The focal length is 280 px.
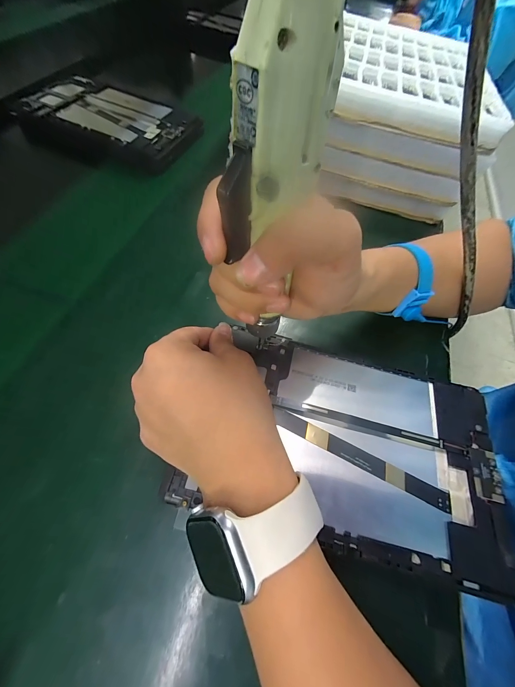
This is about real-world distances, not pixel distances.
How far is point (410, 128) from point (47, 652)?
0.567 m

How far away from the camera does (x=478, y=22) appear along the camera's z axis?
125 millimetres

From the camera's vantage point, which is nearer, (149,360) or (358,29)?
(149,360)

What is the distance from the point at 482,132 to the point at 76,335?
0.501 m

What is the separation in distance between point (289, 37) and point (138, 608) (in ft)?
0.973

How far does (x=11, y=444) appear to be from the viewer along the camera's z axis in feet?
0.684

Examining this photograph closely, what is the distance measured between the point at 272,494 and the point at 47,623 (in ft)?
0.561

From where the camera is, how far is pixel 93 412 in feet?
0.757

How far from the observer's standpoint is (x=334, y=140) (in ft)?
1.183

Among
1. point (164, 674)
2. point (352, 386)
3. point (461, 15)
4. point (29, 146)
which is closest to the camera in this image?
point (164, 674)

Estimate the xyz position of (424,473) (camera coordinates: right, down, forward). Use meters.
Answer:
(0.129, 0.101, 0.215)

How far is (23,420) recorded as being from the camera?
21.7 centimetres

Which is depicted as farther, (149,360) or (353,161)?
(353,161)

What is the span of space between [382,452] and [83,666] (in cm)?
23.3

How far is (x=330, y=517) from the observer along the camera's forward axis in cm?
19.3

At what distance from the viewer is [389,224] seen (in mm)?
434

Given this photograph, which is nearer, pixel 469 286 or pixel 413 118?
pixel 469 286

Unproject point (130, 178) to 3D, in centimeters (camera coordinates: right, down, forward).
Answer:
(-18.0, -23.5, 39.2)

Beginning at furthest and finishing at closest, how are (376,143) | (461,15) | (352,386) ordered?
(461,15), (376,143), (352,386)

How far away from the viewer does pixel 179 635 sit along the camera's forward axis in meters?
0.172

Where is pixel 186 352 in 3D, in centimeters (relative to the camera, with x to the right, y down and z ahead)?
(-4.4, 0.6, 17.2)

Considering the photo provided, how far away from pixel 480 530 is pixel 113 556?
25.7 cm

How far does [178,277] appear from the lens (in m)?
0.314
